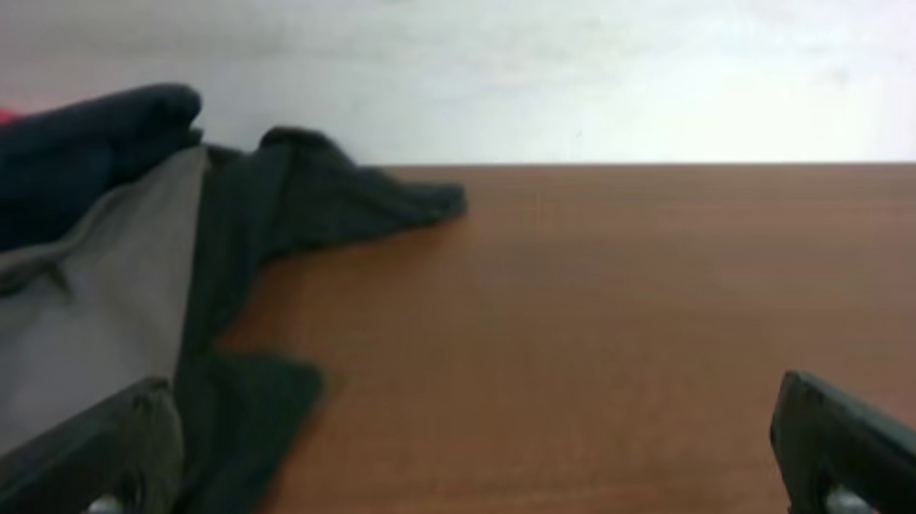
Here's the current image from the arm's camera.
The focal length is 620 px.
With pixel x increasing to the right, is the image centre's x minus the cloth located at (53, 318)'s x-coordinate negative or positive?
positive

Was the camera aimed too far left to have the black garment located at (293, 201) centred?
no

